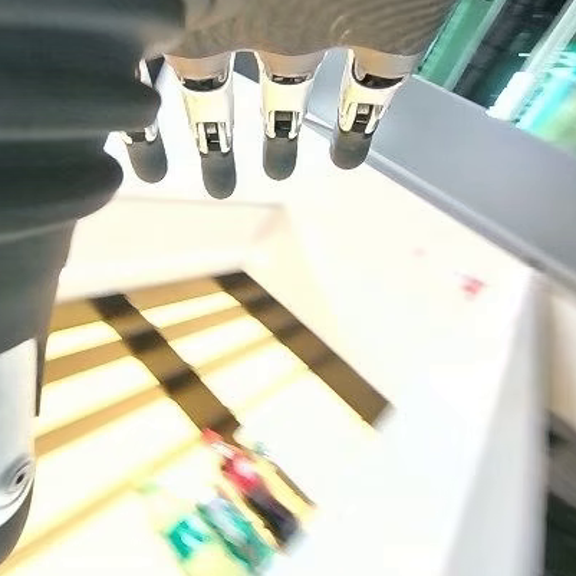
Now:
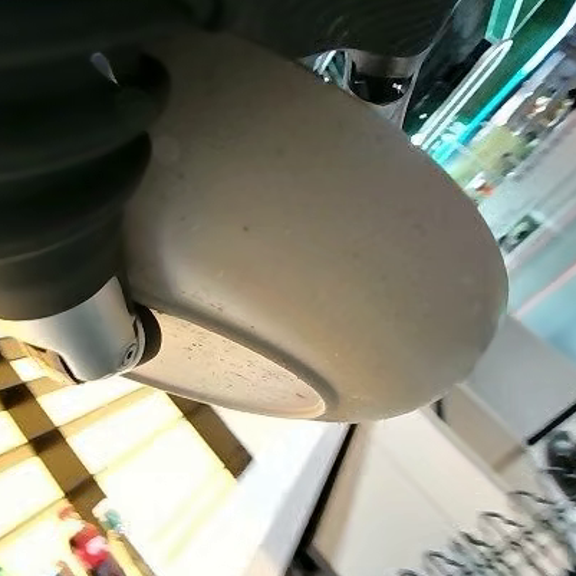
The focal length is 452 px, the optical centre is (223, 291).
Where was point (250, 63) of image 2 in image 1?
moved
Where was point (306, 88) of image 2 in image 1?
moved
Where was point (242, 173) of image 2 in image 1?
out of view
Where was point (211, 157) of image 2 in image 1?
out of view
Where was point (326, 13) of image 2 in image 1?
on the gripper
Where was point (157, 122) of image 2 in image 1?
moved
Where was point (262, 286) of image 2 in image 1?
out of view
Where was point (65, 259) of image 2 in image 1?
on the gripper
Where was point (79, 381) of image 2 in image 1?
moved
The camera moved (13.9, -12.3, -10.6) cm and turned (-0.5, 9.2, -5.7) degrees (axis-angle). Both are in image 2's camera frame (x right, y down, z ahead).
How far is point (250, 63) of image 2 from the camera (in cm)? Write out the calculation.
Match in image 1: it moved, so can't triangulate
Estimated depth ~ 8.0 cm
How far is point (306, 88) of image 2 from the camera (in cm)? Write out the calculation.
Match in image 1: it moved, so can't triangulate
Estimated depth ~ 8.2 cm
